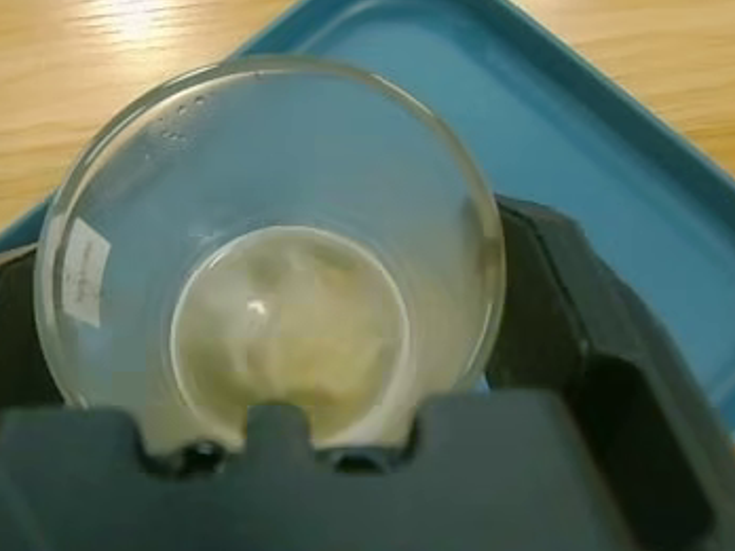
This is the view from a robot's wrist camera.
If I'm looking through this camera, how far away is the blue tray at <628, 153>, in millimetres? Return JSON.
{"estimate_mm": 198}

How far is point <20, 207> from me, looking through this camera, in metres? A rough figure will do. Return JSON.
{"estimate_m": 0.18}

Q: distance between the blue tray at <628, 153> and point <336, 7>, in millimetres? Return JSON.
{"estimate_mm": 99}

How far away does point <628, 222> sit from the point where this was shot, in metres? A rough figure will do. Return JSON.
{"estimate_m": 0.19}

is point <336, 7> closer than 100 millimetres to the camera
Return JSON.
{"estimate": false}

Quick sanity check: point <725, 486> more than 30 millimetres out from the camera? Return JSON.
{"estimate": true}

